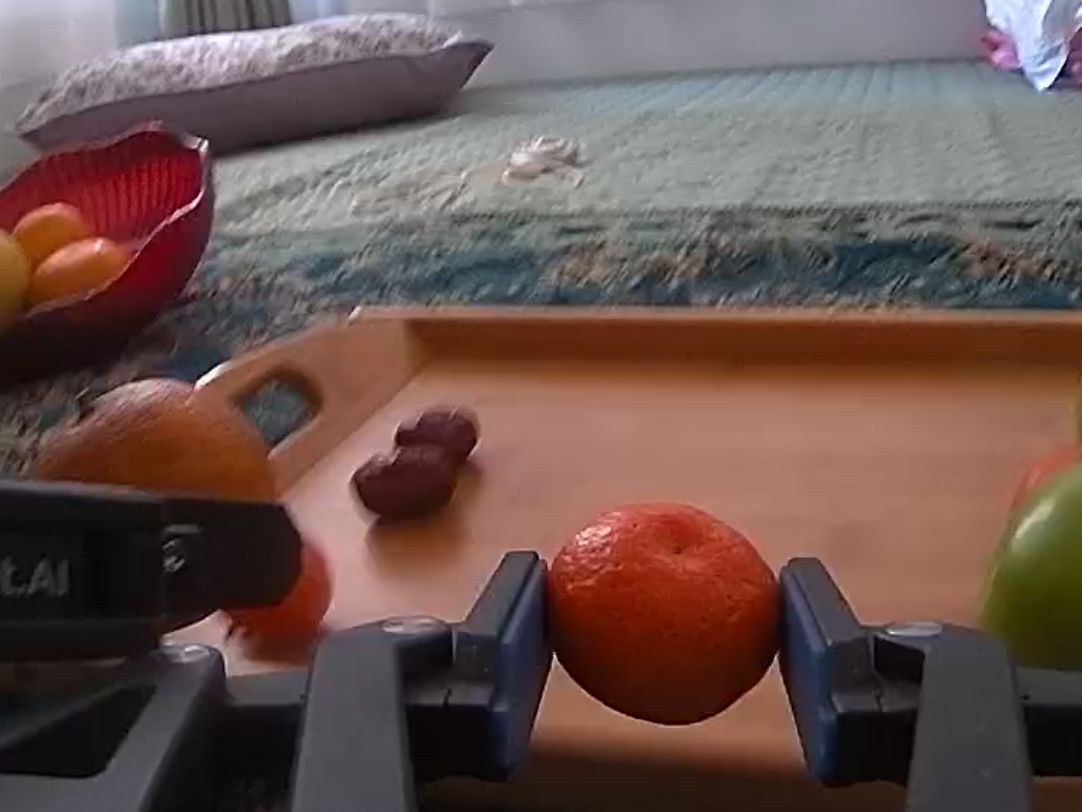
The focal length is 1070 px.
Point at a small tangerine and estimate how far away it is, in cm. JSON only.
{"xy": [665, 614], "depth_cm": 12.9}
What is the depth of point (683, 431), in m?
0.360
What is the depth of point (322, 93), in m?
1.375
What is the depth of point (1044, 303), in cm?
47.2
